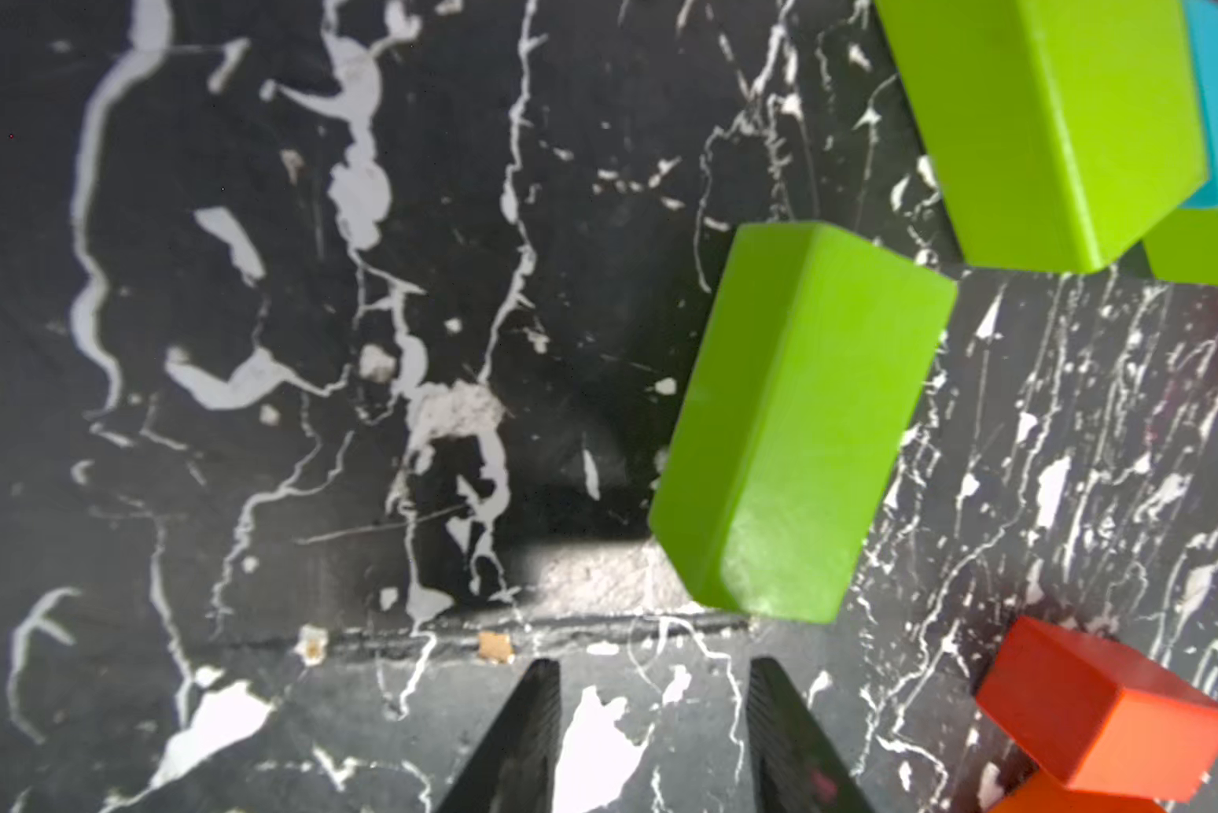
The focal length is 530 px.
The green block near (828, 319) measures 3.6 centimetres across.
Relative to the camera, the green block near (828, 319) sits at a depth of 7.6 centimetres.
